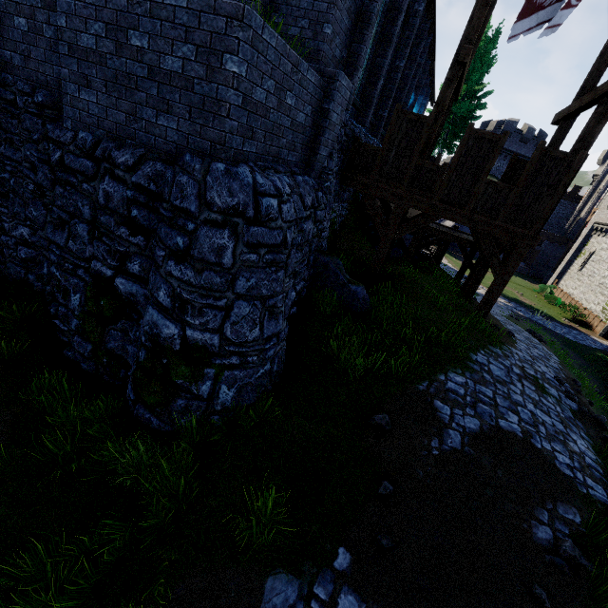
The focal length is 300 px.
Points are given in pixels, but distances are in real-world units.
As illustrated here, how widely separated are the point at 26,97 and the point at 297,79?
515 cm

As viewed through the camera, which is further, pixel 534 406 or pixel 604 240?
pixel 604 240

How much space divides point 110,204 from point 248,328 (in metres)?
3.30

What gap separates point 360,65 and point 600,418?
1156cm

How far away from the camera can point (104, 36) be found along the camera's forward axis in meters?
4.74

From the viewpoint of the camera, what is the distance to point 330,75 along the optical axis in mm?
6723

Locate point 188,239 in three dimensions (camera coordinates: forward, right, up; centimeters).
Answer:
(455, -173, 96)

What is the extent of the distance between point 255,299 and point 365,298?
426 cm

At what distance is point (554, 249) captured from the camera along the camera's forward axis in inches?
1609

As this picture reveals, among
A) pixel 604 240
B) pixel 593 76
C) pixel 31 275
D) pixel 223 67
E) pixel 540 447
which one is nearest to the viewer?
pixel 223 67

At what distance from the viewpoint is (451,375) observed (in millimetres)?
6652

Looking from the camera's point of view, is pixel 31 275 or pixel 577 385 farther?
pixel 577 385

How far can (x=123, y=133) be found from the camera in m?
5.19

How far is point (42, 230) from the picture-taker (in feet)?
20.6

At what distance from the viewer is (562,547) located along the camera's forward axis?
166 inches

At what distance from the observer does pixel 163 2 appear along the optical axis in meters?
4.23

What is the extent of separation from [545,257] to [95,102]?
169 feet

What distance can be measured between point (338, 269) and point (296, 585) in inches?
252

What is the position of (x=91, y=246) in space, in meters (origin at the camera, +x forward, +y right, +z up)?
(5.74, -4.01, 1.09)

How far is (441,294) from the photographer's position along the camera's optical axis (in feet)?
35.2

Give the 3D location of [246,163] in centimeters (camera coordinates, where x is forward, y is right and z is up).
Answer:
(509, -96, 234)

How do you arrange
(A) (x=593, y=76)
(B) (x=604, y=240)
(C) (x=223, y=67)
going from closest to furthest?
(C) (x=223, y=67) < (A) (x=593, y=76) < (B) (x=604, y=240)
